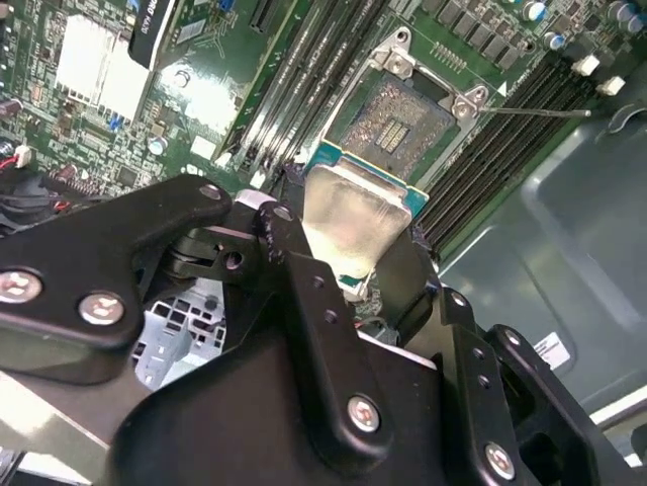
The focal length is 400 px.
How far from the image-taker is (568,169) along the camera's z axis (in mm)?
236

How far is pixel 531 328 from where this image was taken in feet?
0.68

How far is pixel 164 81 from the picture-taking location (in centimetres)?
22.7

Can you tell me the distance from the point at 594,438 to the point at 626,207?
0.15 m

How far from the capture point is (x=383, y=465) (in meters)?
0.06

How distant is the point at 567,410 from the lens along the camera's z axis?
0.299 feet

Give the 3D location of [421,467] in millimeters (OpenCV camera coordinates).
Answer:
(17, 38, 66)

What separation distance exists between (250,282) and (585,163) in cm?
21.4

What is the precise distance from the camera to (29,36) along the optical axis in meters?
0.21

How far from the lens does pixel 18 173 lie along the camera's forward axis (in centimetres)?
25.8

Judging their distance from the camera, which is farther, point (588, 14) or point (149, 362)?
point (149, 362)

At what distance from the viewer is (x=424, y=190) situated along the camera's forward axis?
26.4 centimetres

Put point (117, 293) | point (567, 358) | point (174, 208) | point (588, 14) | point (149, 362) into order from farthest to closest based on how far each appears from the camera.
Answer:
point (149, 362) → point (588, 14) → point (567, 358) → point (174, 208) → point (117, 293)

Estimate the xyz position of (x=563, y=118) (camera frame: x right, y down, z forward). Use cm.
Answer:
(14.0, -7.0, 22.9)

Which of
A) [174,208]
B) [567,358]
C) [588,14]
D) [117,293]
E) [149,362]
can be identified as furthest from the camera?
[149,362]

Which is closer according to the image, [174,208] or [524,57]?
[174,208]

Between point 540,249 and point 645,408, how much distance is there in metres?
0.10

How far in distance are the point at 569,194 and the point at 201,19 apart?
21.3 centimetres

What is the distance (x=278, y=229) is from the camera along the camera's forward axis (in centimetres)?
10.6

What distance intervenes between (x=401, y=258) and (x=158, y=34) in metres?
0.12

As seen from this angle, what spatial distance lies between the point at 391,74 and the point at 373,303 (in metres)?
0.17

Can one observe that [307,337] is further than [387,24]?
No

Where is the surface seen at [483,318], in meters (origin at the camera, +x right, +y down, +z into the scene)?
(0.097, 0.046, 0.239)
